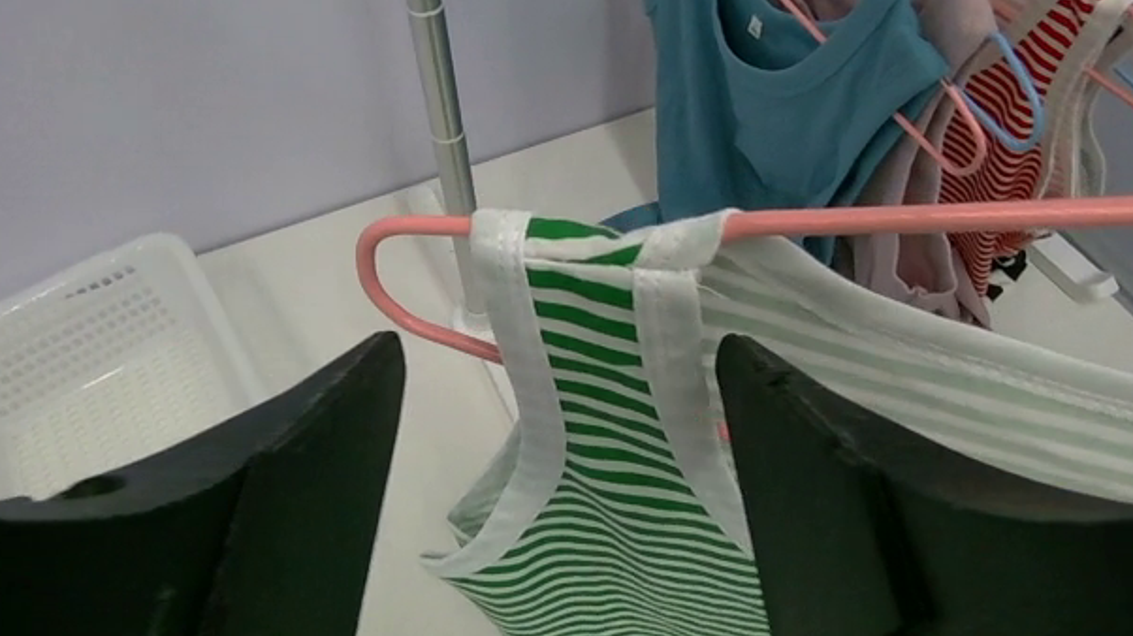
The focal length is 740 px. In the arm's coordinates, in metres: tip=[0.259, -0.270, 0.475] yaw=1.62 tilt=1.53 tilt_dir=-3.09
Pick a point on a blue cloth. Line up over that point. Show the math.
Blue cloth: at (772, 115)
Spot straight below the gripper: (573, 424)
Gap right in the image ≈ 0.134 m
Gap up in the image ≈ 0.338 m
Image right, in the arm's axes = (cos(yaw), sin(yaw)) = (cos(1.62), sin(1.62)) = (-0.049, 0.999)
Image up, in the arm's axes = (-sin(yaw), cos(yaw)) = (-0.999, -0.049)
Move = gap right × image right + gap up × image up = 0.134 × (-0.049, 0.999) + 0.338 × (-0.999, -0.049) = (-0.344, 0.117) m
New position = tip + move = (0.259, -0.270) + (-0.344, 0.117) = (-0.085, -0.153) m
Distance to move = √((-0.344)² + 0.117²) = 0.363 m
Lined up before moving (within 0.02 m)? 0.363 ≥ 0.02, so no
